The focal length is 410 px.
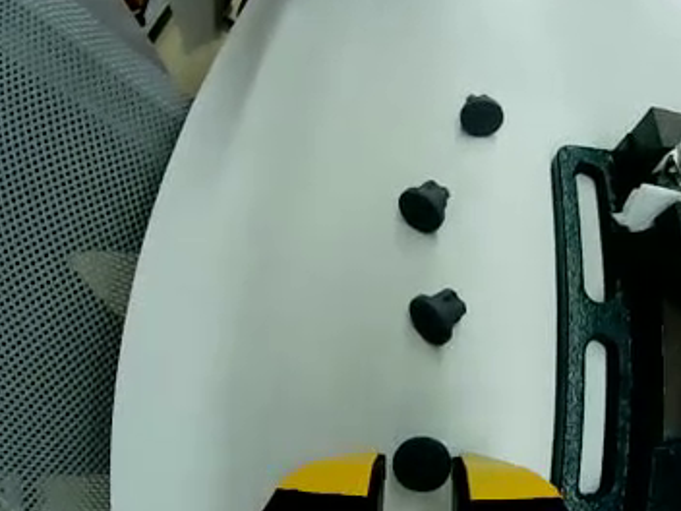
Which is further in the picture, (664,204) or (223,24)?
(223,24)

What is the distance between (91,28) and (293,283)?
176 millimetres

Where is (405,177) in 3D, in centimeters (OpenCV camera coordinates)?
(2.7, -3.3, 16.8)

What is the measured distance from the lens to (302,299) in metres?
0.158

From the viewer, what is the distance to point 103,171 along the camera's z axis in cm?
18.8

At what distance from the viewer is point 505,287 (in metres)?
0.144

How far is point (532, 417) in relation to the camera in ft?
0.412

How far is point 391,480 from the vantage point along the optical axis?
0.128 m

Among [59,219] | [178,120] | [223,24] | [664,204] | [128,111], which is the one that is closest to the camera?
[664,204]

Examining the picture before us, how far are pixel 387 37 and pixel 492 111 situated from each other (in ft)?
0.268

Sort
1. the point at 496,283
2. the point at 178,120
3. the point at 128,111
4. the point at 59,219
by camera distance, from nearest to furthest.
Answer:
the point at 496,283
the point at 59,219
the point at 128,111
the point at 178,120

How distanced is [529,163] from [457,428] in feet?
0.370

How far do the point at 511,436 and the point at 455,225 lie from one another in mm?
83

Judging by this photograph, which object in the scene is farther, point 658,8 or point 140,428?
point 658,8

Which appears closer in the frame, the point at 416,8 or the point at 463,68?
the point at 463,68

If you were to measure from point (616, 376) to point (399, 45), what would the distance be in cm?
18.9

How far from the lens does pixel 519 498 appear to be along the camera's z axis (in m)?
0.075

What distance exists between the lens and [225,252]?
0.172 meters

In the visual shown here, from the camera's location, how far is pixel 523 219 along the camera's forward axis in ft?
0.497

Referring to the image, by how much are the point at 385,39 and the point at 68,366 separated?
237mm

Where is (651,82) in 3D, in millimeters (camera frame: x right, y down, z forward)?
(167, -99, 164)

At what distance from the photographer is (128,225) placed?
20.3cm

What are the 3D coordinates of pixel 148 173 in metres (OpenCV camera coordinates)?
(-0.110, -0.046, 0.211)
